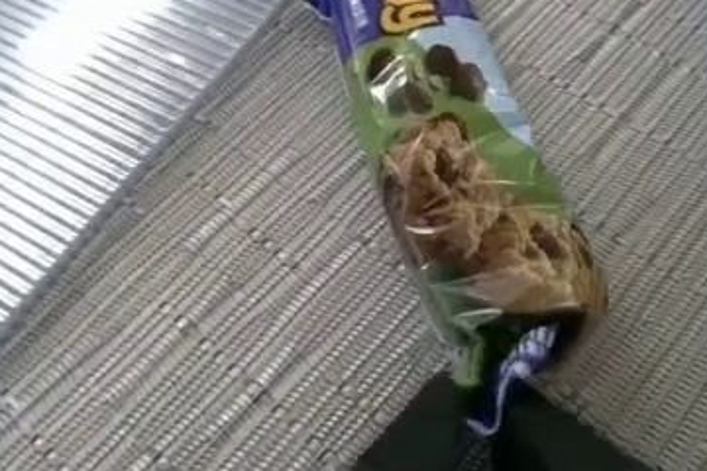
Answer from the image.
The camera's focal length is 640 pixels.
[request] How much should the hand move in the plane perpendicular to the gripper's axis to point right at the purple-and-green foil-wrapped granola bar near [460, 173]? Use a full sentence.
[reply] The alignment correction needed for the purple-and-green foil-wrapped granola bar near [460, 173] in the gripper frame is 0.4 centimetres left and 4.0 centimetres up.
